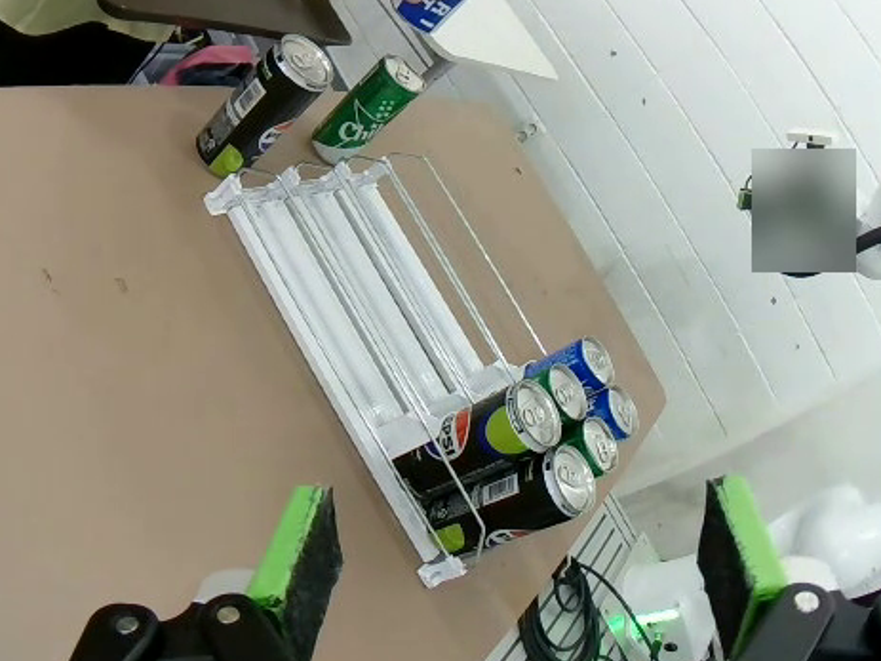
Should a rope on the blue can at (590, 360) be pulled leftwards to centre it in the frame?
yes

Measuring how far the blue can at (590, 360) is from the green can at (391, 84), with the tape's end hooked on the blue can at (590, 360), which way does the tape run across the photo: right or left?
left

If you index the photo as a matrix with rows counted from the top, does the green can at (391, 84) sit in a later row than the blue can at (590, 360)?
no

